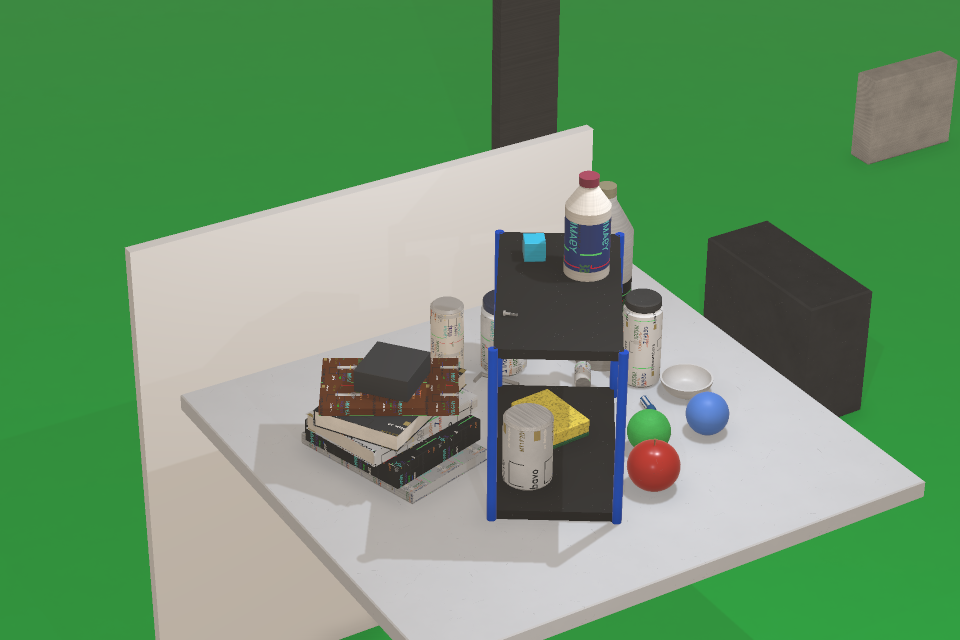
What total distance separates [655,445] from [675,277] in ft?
6.74

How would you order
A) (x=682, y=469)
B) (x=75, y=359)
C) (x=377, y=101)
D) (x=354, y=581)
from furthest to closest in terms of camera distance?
1. (x=377, y=101)
2. (x=75, y=359)
3. (x=682, y=469)
4. (x=354, y=581)

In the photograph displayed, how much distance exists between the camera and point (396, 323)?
4147 millimetres

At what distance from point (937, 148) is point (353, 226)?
8.414ft

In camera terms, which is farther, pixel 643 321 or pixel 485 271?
pixel 485 271

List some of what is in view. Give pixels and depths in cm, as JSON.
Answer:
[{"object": "box", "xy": [392, 371], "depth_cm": 355.4}, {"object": "can", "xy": [527, 446], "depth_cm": 350.1}]

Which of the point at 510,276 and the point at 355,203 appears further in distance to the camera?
the point at 355,203

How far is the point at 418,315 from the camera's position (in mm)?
4165

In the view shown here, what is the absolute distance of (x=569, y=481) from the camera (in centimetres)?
356.6

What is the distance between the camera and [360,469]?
3.60m

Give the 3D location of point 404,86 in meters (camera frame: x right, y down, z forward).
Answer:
(-0.201, -0.623, 6.454)

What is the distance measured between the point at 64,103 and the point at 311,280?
8.298ft

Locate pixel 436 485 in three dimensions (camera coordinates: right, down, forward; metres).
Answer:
(-0.064, 0.244, 3.571)

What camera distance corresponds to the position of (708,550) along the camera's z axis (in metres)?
3.45

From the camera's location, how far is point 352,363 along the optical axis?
3.64m

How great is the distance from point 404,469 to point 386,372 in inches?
5.71

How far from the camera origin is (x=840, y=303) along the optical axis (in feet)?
16.09

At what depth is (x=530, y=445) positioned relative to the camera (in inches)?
137.79
